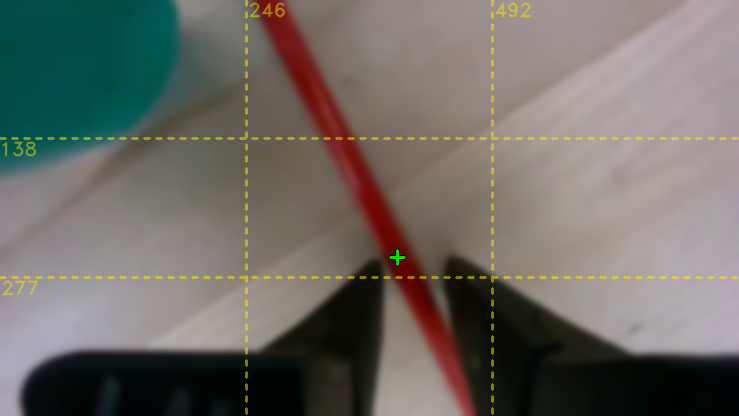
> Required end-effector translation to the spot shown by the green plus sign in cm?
0.4 centimetres to the left, then 1.3 centimetres up, then 1.3 centimetres back.
